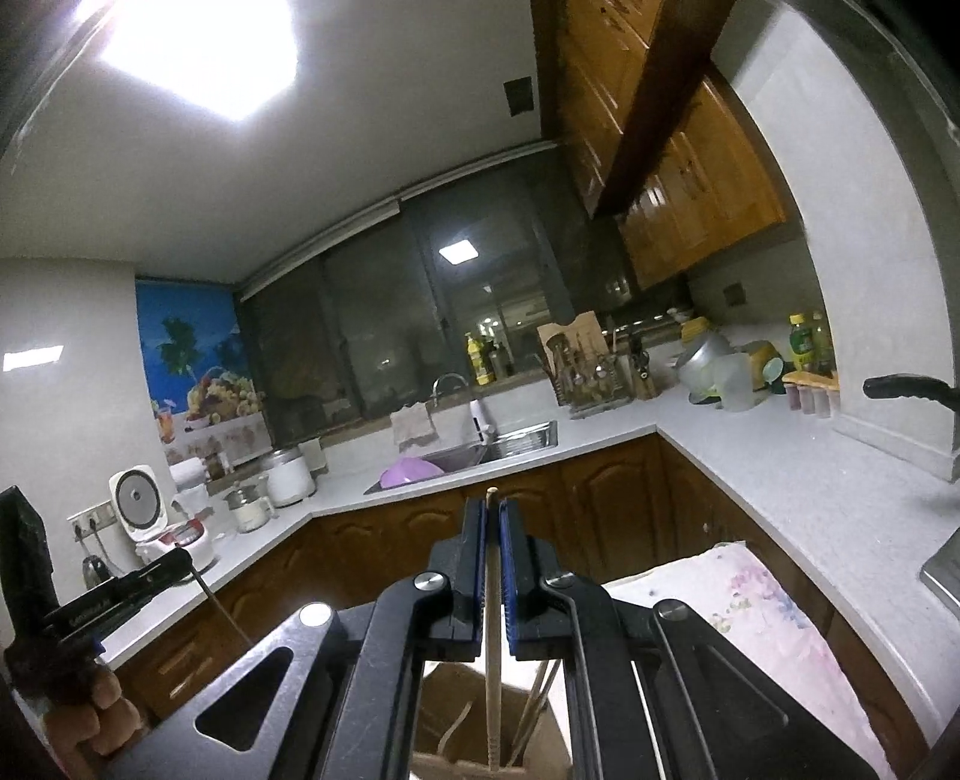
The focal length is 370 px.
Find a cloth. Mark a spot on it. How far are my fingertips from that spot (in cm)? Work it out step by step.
Where the fingertips would meet: pixel (490, 514), depth ≈ 12.9 cm
Cloth: pixel (411, 423), depth ≈ 185.0 cm
Ahead = object depth - fingertip depth = 185.0 - 12.9 = 172.1 cm
Right of the fingertips ≈ -38.1 cm
Down from the fingertips ≈ 2.1 cm
Distance = √(ahead² + right² + down²) = √(172.1² + (-38.1)² + 2.1²) = 176.3 cm
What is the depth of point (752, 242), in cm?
74.2
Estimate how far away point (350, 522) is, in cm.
140.2
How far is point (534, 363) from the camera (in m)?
1.856
